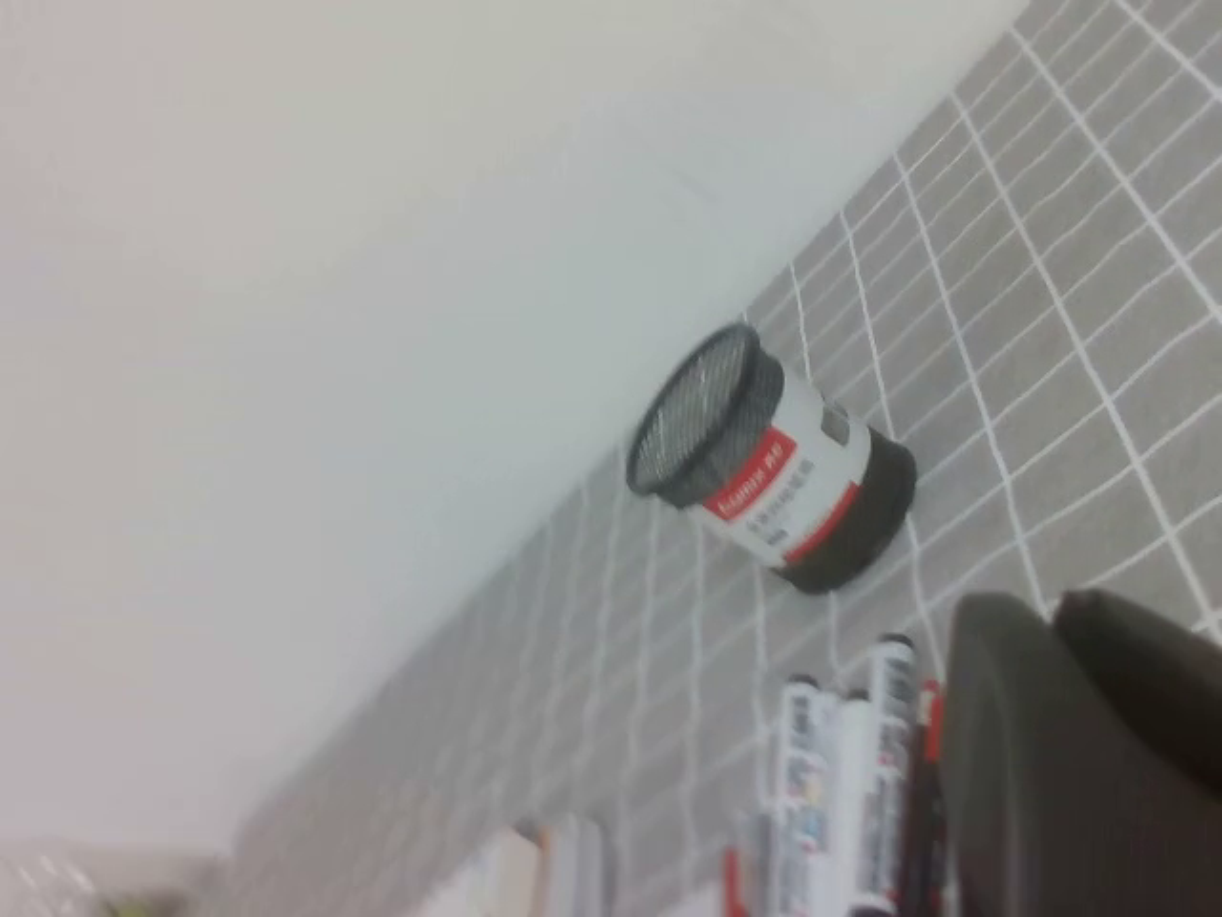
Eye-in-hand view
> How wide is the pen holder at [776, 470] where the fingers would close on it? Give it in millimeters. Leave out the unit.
72
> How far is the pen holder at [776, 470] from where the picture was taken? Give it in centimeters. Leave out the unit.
48.2
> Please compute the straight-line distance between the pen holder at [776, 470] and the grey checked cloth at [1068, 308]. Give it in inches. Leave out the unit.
5.4
